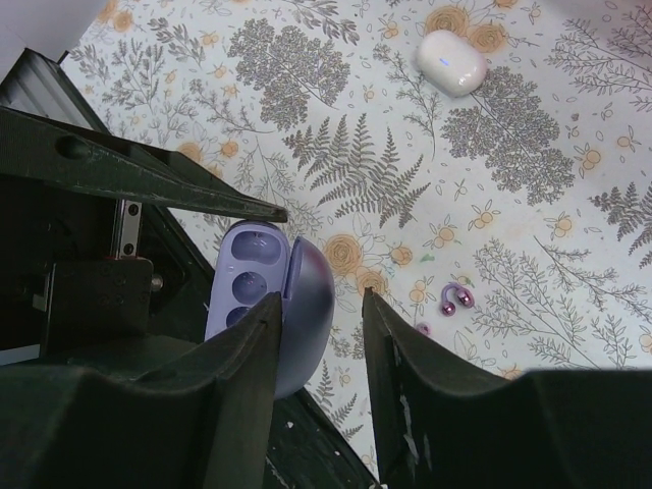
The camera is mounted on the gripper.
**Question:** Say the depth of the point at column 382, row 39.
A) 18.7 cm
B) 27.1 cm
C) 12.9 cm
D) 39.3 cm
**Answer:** D

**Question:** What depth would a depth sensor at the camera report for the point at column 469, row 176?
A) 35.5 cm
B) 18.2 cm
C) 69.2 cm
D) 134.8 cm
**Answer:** A

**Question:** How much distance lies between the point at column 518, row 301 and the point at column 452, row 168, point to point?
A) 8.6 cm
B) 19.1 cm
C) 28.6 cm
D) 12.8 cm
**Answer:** D

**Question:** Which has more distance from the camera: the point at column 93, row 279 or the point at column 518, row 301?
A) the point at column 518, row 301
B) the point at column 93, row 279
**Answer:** A

